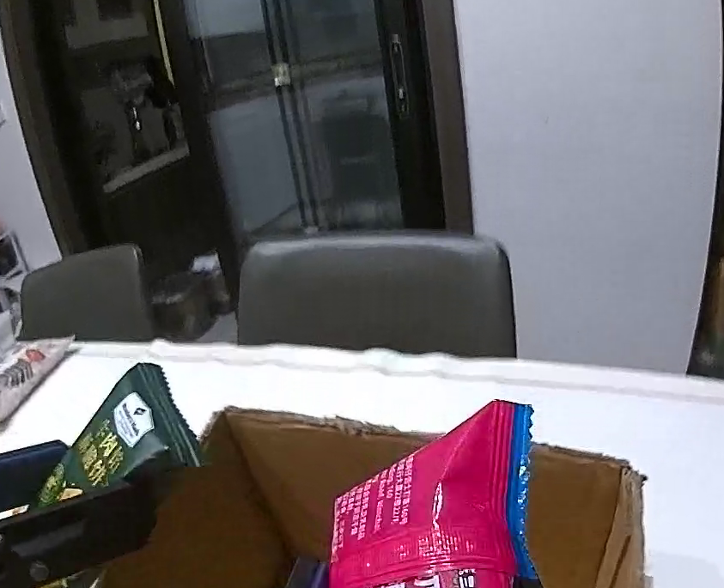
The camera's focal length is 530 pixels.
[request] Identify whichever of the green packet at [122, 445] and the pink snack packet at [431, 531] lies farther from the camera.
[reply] the green packet
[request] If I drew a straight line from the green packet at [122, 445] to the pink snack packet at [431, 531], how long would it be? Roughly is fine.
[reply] 9 cm
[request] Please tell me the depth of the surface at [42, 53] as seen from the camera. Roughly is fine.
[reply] 160 cm
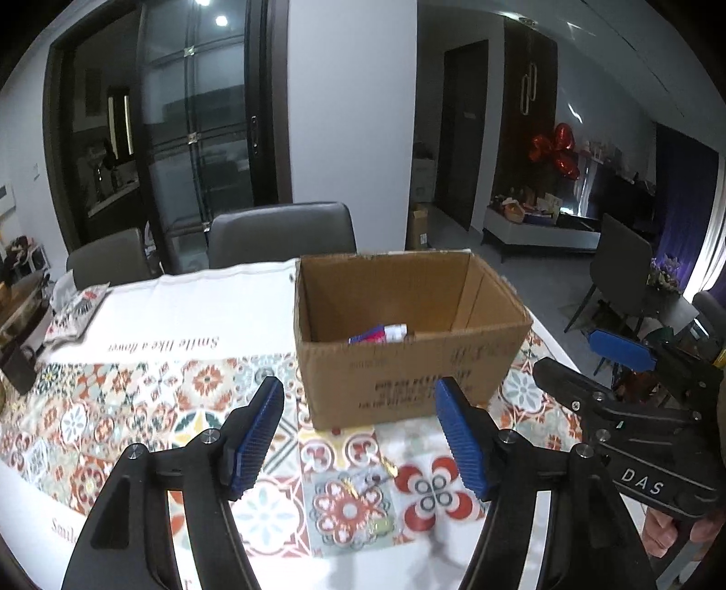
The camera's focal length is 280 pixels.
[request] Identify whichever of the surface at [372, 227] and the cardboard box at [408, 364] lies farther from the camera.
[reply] the surface at [372, 227]
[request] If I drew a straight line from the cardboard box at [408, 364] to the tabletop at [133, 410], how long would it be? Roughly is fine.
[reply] 40 cm
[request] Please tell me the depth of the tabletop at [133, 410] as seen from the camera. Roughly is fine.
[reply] 29 cm
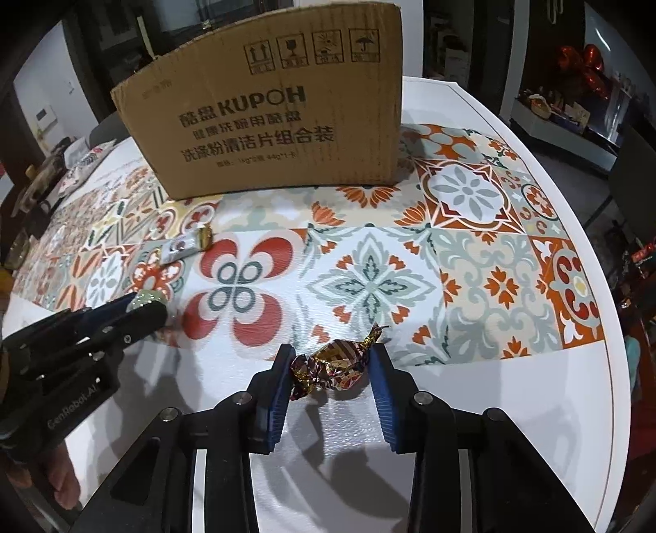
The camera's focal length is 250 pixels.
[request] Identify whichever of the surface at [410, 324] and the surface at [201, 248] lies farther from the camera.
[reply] the surface at [201, 248]
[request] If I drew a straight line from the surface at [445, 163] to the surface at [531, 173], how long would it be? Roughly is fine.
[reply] 12 cm
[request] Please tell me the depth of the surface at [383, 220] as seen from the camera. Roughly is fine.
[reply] 18 cm
